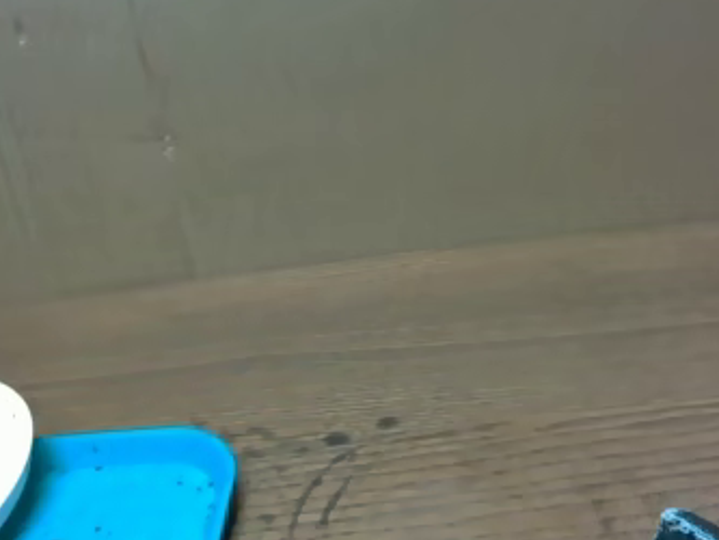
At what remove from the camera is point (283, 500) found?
1.191 ft

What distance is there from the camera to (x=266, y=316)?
55.5 cm

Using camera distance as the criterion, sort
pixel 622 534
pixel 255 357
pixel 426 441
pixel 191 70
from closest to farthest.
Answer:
1. pixel 622 534
2. pixel 426 441
3. pixel 255 357
4. pixel 191 70

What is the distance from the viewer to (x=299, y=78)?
1.859ft

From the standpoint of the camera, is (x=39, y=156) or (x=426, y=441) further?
(x=39, y=156)

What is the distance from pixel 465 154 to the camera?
592 millimetres

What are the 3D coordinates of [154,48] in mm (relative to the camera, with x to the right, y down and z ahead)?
(-165, -178, 556)

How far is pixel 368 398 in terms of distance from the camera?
0.437 metres

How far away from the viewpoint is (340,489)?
14.44 inches

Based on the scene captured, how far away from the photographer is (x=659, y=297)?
0.505 m

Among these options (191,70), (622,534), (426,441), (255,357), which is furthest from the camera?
(191,70)

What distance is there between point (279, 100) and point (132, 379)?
25.1cm

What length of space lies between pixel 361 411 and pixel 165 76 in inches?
12.74

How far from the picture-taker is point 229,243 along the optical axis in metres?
0.627

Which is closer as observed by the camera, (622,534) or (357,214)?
(622,534)

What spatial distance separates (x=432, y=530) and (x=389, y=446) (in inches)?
2.66

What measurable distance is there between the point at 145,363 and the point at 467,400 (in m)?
0.240

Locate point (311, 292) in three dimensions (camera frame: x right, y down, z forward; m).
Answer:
(-0.040, 0.019, 0.581)

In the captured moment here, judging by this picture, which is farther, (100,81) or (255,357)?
(100,81)

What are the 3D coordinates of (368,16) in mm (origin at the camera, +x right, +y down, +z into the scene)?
(6, -195, 546)

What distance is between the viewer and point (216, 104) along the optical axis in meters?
0.575

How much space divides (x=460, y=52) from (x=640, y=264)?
21.4 cm

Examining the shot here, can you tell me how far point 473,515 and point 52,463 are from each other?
0.806 ft
